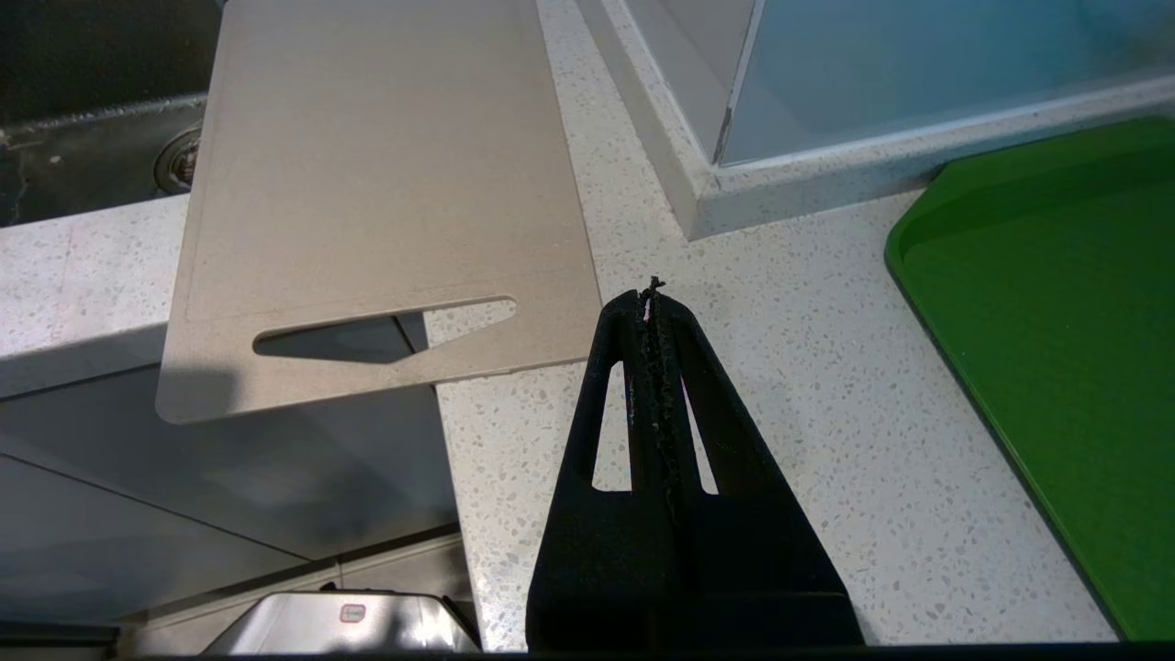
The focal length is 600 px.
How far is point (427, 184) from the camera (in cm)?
39.6
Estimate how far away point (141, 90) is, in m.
0.698
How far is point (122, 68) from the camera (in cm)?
67.5
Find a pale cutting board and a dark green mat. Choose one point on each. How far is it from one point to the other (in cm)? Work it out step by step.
Pale cutting board: at (380, 192), depth ≈ 39.3 cm
Dark green mat: at (1057, 322), depth ≈ 35.8 cm
Gap across the image ≈ 43.1 cm
Depth gap = 39.3 − 35.8 = 3.5 cm
Straight-line distance = √(gap across the image² + depth gap²) = √(43.1² + 3.5²) = 43.2 cm
